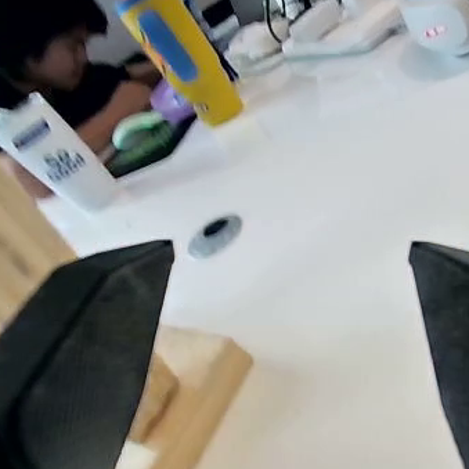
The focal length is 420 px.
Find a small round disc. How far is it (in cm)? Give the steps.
Pixel: (215, 235)
Edges: (195, 256), (236, 215)
Span in pixels = sqrt((236 - 195)^2 + (256 - 215)^2) = 58 px
Real span ≈ 5.4 cm
Distance = focal length * real span / span in pixels = 420 * 5.4 / 58 = 39.1 cm
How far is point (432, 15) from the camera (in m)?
0.37
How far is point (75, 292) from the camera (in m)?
0.07
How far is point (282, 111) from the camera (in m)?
0.54
